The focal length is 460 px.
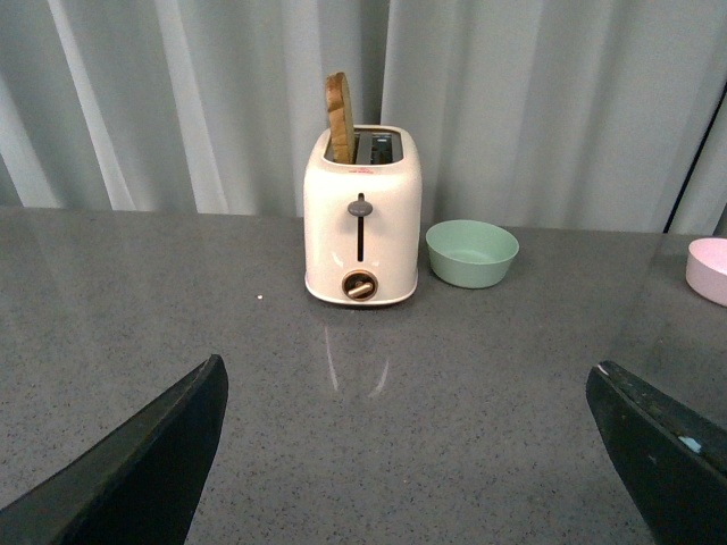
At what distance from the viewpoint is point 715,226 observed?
73.0 centimetres

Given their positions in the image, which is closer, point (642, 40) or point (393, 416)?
point (393, 416)

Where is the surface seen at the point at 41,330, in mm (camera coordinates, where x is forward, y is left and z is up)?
(497, 356, -58)

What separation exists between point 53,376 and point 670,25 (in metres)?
0.82

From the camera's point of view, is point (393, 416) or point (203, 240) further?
point (203, 240)

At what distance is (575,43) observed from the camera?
59.7 centimetres

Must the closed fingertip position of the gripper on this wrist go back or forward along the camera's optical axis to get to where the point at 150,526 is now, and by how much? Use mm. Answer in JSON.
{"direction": "back", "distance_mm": 30}

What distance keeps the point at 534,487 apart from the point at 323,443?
168 mm

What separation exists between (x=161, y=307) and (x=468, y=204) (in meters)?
0.48

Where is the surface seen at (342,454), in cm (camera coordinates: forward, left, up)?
(36.4, 1.7, -14.2)

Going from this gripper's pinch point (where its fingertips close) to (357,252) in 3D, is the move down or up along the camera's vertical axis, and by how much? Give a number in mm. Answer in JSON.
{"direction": "up", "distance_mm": 49}

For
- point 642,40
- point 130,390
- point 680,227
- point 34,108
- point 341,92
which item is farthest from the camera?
point 680,227

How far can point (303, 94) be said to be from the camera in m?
0.64

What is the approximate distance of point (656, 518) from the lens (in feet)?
0.26

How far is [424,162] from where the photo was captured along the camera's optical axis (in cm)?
70.4

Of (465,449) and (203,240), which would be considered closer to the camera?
(465,449)

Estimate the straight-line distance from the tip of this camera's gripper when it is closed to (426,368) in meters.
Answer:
0.36

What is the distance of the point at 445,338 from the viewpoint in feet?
1.62

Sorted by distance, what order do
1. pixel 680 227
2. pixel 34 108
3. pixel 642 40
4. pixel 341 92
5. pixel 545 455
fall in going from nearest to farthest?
pixel 545 455 < pixel 341 92 < pixel 642 40 < pixel 34 108 < pixel 680 227

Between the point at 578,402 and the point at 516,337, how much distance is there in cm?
9.8

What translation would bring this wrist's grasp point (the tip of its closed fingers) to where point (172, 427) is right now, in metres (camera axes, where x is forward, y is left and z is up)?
(-0.025, 0.041, -0.004)

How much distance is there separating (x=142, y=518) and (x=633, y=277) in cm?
67.9

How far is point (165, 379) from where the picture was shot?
43.4 cm

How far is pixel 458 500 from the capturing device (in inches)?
13.07

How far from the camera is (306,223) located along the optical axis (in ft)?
1.62

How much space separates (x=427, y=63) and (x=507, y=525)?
55.5 centimetres

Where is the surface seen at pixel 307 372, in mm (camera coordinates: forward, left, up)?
(445, 55, -92)
